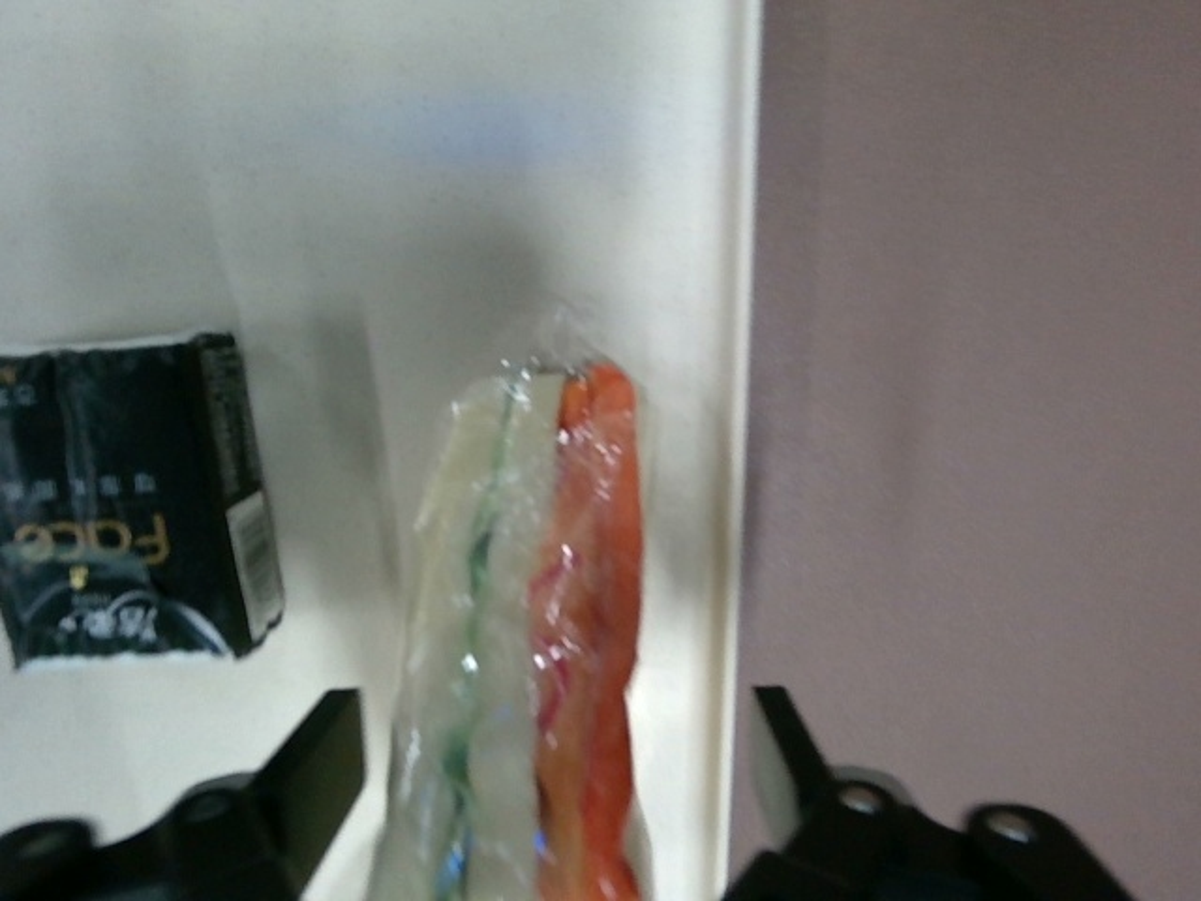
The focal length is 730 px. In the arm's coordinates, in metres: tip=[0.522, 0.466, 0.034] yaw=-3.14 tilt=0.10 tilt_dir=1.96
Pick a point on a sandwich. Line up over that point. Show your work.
Sandwich: at (537, 620)
Going straight down, the gripper lands at: (563, 699)
Error right in the image: about -0.004 m
Error up in the image: about 0.024 m
Image right, in the arm's axes = (cos(yaw), sin(yaw)) = (cos(-3.14), sin(-3.14)) = (-1.000, -0.002)
Image up, in the arm's axes = (-sin(yaw), cos(yaw)) = (0.002, -1.000)
Move = error right * image right + error up * image up = -0.004 * (-1.000, -0.002) + 0.024 * (0.002, -1.000) = (0.004, -0.024) m
Goal = tip + move = (0.522, 0.466) + (0.004, -0.024) = (0.526, 0.442) m
Distance to move = sqrt(0.004^2 + (-0.024)^2) = 0.024 m
Lined up before moving (within 0.02 m)? 0.024 >= 0.02, so no
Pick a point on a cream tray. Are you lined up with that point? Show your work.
Cream tray: at (470, 224)
Going straight down, the gripper lands at: (563, 699)
Error right in the image: about -0.020 m
Error up in the image: about 0.101 m
Image right, in the arm's axes = (cos(yaw), sin(yaw)) = (cos(-3.14), sin(-3.14)) = (-1.000, -0.002)
Image up, in the arm's axes = (-sin(yaw), cos(yaw)) = (0.002, -1.000)
Move = error right * image right + error up * image up = -0.020 * (-1.000, -0.002) + 0.101 * (0.002, -1.000) = (0.020, -0.101) m
Goal = tip + move = (0.522, 0.466) + (0.020, -0.101) = (0.542, 0.365) m
Distance to move = sqrt(0.020^2 + (-0.101)^2) = 0.103 m
Lined up (within 0.02 m)? 0.103 >= 0.02, so no
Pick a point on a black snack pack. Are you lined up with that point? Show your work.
Black snack pack: at (124, 498)
Going straight down, the gripper lands at: (563, 699)
Error right in the image: about -0.093 m
Error up in the image: about 0.044 m
Image right, in the arm's axes = (cos(yaw), sin(yaw)) = (cos(-3.14), sin(-3.14)) = (-1.000, -0.002)
Image up, in the arm's axes = (-sin(yaw), cos(yaw)) = (0.002, -1.000)
Move = error right * image right + error up * image up = -0.093 * (-1.000, -0.002) + 0.044 * (0.002, -1.000) = (0.093, -0.044) m
Goal = tip + move = (0.522, 0.466) + (0.093, -0.044) = (0.615, 0.422) m
Distance to move = sqrt(0.093^2 + (-0.044)^2) = 0.103 m
Lined up (within 0.02 m)? 0.103 >= 0.02, so no
